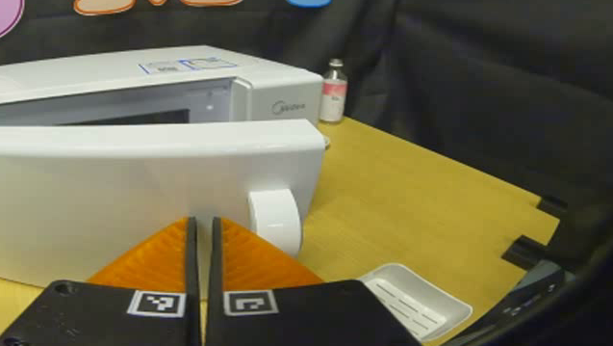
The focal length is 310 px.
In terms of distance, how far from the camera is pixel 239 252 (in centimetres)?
11.7

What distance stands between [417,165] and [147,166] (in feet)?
1.802

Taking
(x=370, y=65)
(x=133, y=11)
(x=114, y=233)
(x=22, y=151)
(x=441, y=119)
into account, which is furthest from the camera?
(x=441, y=119)

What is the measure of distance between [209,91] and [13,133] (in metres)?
0.148

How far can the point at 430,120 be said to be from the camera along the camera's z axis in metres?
1.032

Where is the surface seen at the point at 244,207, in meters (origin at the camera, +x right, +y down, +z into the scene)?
(-0.031, 0.021, 0.160)

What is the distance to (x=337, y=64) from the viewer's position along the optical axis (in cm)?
64.7

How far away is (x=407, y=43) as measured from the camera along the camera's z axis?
861mm

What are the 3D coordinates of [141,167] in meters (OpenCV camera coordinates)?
(-0.073, -0.001, 0.124)

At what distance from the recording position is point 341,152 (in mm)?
606

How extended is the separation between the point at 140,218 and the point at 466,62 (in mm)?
1179

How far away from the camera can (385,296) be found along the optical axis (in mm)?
307

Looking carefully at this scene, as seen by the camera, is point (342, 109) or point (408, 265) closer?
point (408, 265)

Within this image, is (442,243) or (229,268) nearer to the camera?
(229,268)

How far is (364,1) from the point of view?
754 millimetres

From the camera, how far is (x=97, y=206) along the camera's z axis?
129mm

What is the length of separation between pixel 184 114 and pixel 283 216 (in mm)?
128

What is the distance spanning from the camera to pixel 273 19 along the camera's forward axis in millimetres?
664

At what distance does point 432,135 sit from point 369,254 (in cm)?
83.3

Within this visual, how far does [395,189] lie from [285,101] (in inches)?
12.99

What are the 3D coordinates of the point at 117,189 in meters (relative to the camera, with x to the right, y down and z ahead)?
(-0.087, 0.013, 0.126)

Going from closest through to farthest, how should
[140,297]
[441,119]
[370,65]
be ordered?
[140,297], [370,65], [441,119]

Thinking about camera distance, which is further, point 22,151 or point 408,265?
point 408,265
